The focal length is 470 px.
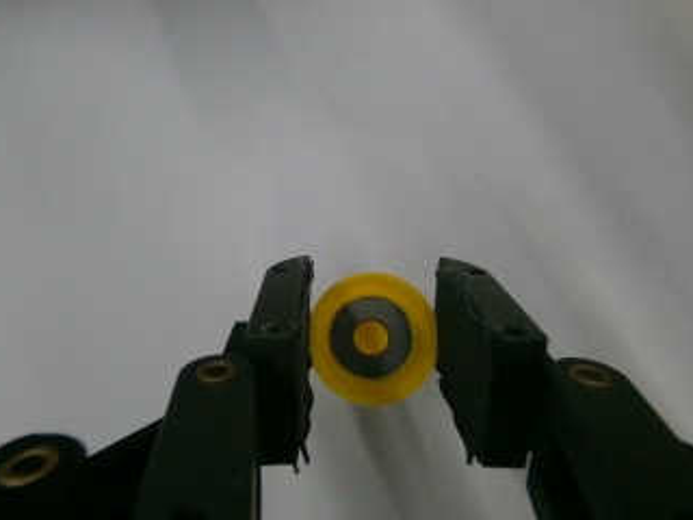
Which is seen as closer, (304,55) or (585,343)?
(585,343)

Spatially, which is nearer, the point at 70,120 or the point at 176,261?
the point at 176,261

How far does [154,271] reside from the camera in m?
0.149

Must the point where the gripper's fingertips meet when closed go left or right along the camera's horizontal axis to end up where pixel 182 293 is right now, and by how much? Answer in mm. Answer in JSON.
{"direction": "left", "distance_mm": 55}

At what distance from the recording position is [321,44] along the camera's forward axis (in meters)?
0.186

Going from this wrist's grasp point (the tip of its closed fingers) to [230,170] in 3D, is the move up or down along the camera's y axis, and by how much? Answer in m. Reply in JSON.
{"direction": "up", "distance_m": 0.038}

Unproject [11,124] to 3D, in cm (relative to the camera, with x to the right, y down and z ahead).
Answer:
(-12.9, -5.2, 17.5)

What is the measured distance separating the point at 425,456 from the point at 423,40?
0.151 metres

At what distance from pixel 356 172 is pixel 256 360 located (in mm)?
103

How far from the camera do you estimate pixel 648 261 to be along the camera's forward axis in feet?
0.483

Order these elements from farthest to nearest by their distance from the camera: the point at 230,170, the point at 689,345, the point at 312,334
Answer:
the point at 230,170 > the point at 689,345 > the point at 312,334

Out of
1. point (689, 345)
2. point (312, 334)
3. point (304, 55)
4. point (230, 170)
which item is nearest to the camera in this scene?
point (312, 334)

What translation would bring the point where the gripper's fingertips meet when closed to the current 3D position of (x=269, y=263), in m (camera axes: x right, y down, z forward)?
(-0.028, -0.005, 0.037)

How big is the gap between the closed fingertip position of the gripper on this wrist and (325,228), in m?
0.046

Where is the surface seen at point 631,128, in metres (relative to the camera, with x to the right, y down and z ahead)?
(0.098, -0.045, 0.166)

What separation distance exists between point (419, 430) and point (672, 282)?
8.8 cm

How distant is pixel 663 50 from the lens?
17.9 centimetres

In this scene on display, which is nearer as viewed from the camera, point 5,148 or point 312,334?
point 312,334

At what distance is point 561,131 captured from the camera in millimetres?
167

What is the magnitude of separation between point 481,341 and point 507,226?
8.8 cm

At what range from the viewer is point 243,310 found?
143 mm

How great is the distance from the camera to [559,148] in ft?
0.537

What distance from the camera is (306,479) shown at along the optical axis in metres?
0.125

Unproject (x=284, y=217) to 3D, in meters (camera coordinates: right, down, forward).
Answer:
(-0.021, -0.014, 0.156)

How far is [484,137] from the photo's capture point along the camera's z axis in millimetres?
167

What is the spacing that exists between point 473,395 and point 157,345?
0.100 meters

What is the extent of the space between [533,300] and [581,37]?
0.111 meters
